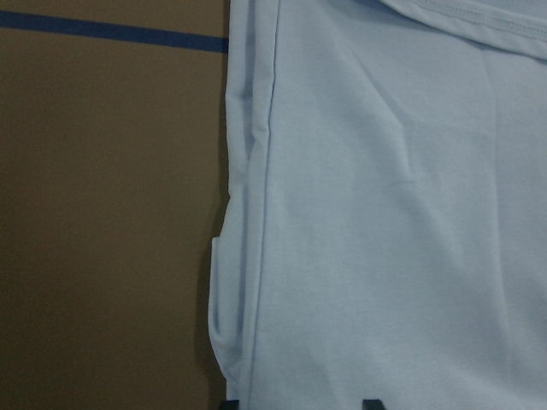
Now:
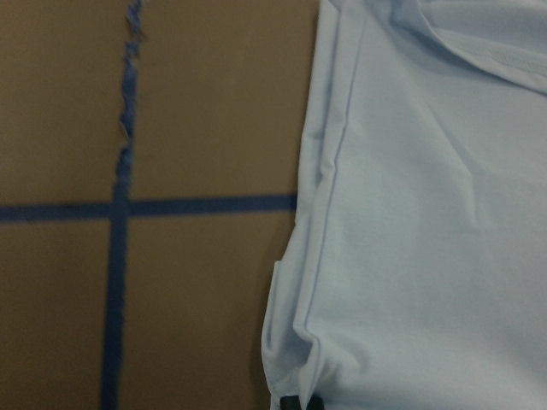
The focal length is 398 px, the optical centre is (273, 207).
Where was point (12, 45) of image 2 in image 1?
out of view
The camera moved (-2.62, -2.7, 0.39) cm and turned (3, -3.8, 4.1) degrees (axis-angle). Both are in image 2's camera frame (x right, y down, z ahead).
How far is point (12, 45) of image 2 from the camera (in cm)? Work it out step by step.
In image 1: out of view, so can't triangulate
Depth by eye ≈ 23.0 cm
